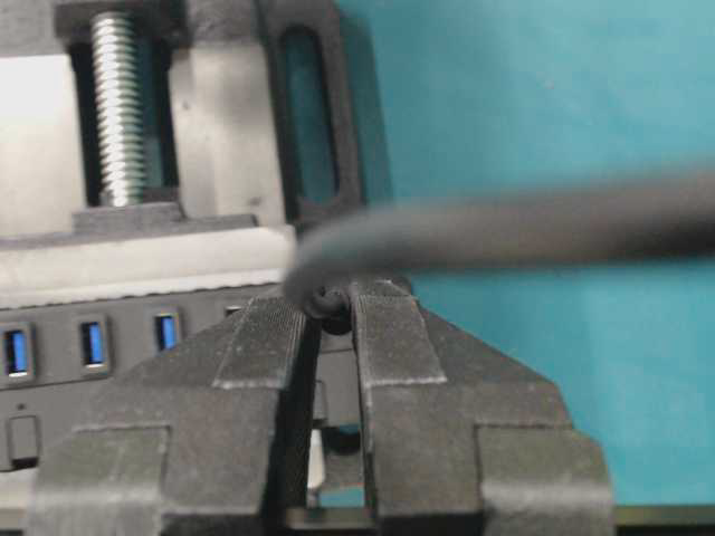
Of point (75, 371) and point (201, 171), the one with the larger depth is point (201, 171).
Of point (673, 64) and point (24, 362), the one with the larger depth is point (673, 64).
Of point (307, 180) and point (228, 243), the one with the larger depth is point (307, 180).
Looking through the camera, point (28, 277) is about 21 centimetres away.
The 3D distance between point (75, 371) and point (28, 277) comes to 3 centimetres.
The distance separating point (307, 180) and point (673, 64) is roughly 16 centimetres.
